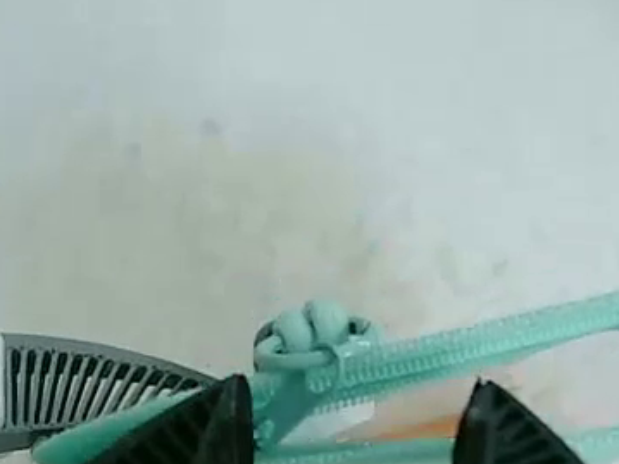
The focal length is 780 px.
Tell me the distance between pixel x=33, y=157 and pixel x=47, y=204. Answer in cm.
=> Roughly 2.7 centimetres.
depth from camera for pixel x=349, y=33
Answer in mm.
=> Roughly 426 millimetres.
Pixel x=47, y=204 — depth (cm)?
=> Roughly 38.1 centimetres.
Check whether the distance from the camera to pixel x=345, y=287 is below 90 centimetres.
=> Yes.
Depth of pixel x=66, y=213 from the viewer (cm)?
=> Roughly 38.0 centimetres.
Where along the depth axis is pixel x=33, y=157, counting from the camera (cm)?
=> Roughly 39.0 centimetres.
